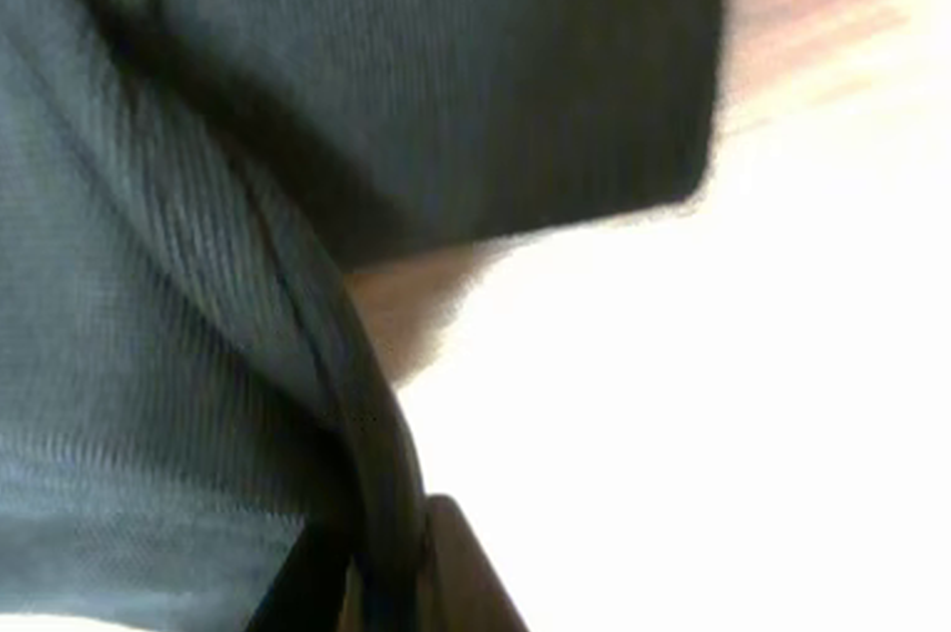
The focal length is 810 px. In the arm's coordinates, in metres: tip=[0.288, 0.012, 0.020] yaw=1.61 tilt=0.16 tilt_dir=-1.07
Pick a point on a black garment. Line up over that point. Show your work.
Black garment: pixel (75, 65)
Spot straight below the gripper: (416, 372)
Offset right in the picture ≈ -0.033 m
Offset up in the picture ≈ 0.051 m
Picture right, in the arm's axes = (cos(yaw), sin(yaw)) = (cos(1.61), sin(1.61)) = (-0.039, 0.999)
Picture up, in the arm's axes = (-sin(yaw), cos(yaw)) = (-0.999, -0.039)
Move = offset right * picture right + offset up * picture up = -0.033 * (-0.039, 0.999) + 0.051 * (-0.999, -0.039) = (-0.050, -0.035) m
Goal = tip + move = (0.288, 0.012) + (-0.050, -0.035) = (0.238, -0.023) m
Length of the move = sqrt((-0.050)^2 + (-0.035)^2) = 0.061 m
Lined up already (within 0.02 m)? 0.061 >= 0.02, so no
